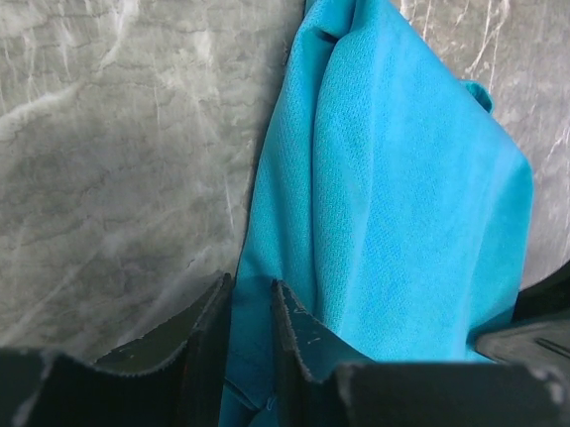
whats the distance gripper tips -> the cloth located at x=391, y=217
No need to be exact.
3 inches
